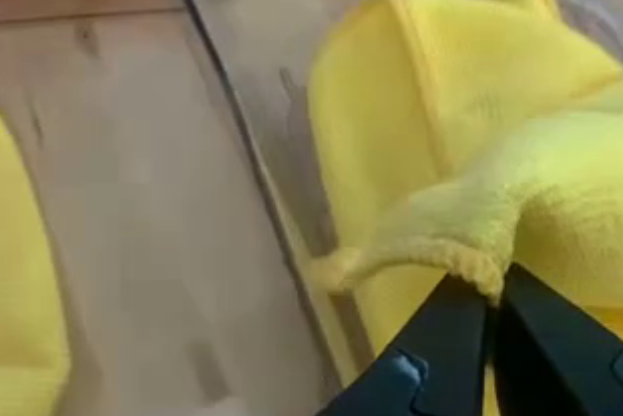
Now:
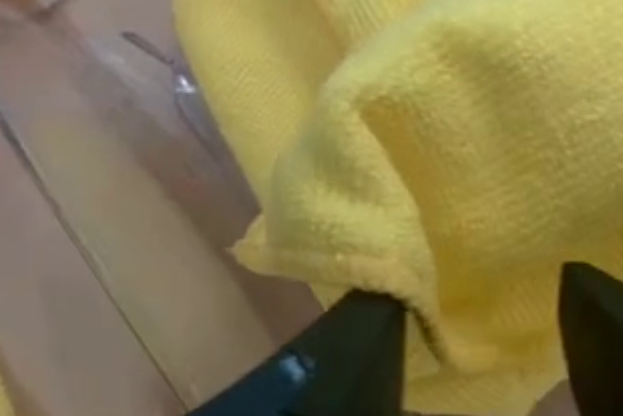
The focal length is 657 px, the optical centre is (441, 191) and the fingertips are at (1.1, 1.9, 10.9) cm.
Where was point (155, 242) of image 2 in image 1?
[238, 230]
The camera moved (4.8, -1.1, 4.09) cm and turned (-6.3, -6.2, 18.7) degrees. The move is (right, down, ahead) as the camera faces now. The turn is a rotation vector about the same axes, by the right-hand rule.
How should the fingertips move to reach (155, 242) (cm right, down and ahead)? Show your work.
Same point in image 1: (238, 230)
Lens distortion: small
Corrected for the turn = (238, 230) rotated by (6.3, 6.2, -18.7) degrees = (324, 209)
Shift in x = 324 − 155 = 169 px
Pixels from centre = 324 − 441 = -117 px
Depth = (focal length × move right − pixels from centre × move ahead) / shift = (657 × 4.8 − (-117) × 4.09) / 169 = (3153.6 − (-478.53)) / 169 = 3632.13 / 169 = 21.5 cm
Right of the camera = (x − centre x) × depth / focal length = (155 − 441) × 21.5 / 657 = -9.4 cm
Down from the camera = (y − centre y) × depth / focal length = (242 − 191) × 21.5 / 657 = 1.7 cm
Offset = (right, down, depth) − fingertips = (-9.4, 1.7, 21.5) − (1.1, 1.9, 10.9) = (-10.5, -0.2, 10.6) cm
Would the fingertips close on that exact spot? no
